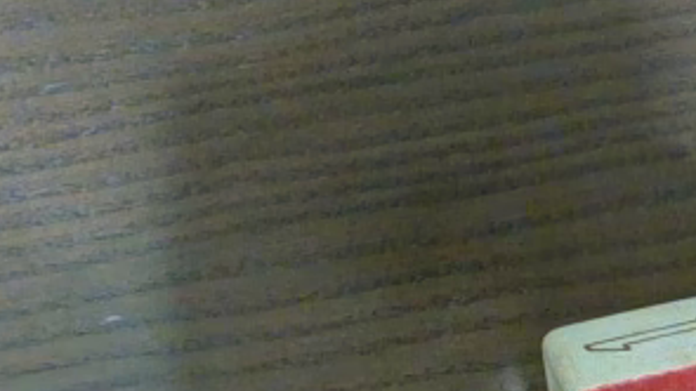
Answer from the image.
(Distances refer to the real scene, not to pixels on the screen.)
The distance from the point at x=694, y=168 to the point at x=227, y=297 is 7.0 cm.
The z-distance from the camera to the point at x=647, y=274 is 10.7 cm.
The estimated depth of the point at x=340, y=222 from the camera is 11.2 cm.
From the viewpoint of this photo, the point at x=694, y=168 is 10.5 cm away.
